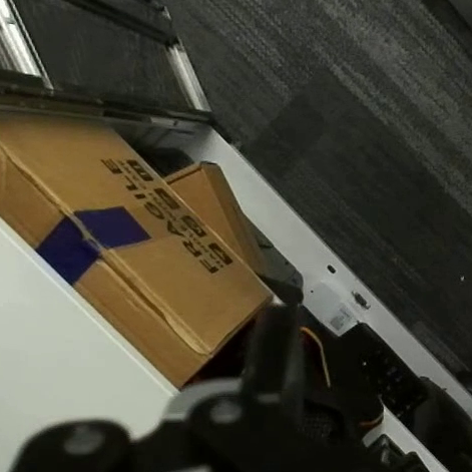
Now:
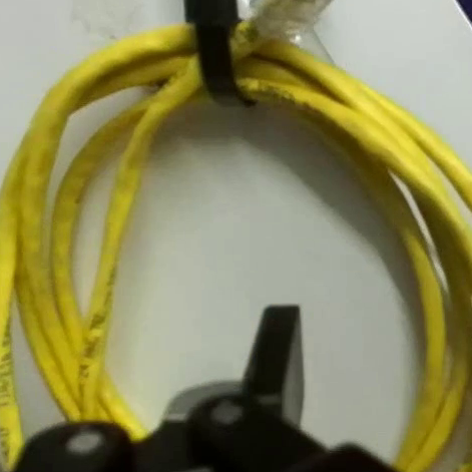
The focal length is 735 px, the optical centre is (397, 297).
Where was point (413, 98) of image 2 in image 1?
[11, 332]
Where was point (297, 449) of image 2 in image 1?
on the gripper
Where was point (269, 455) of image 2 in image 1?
on the gripper
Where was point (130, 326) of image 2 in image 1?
out of view
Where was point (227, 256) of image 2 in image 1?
out of view
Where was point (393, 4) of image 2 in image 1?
out of view
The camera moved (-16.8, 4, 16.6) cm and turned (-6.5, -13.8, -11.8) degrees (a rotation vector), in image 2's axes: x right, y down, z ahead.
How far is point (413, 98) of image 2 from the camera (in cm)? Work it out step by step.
In image 1: (11, 332)
Lens distortion: small
Without the rotation = (11, 332) rotated by (6.5, 13.8, 11.8) degrees = (222, 193)
Parallax in x = 222 − 413 = -191 px
Pixels from centre = 222 − 397 = -175 px
Depth = (focal length × move right − pixels from centre × move ahead) / parallax = (735 × (-16.8) − (-175) × 16.6) / (-191) = (-12348 − (-2905)) / (-191) = -9443 / (-191) = 49.4 cm
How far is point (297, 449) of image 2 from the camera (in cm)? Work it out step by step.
In image 1: it moves with the camera, so can't triangulate
Depth by eye ≈ 10.0 cm
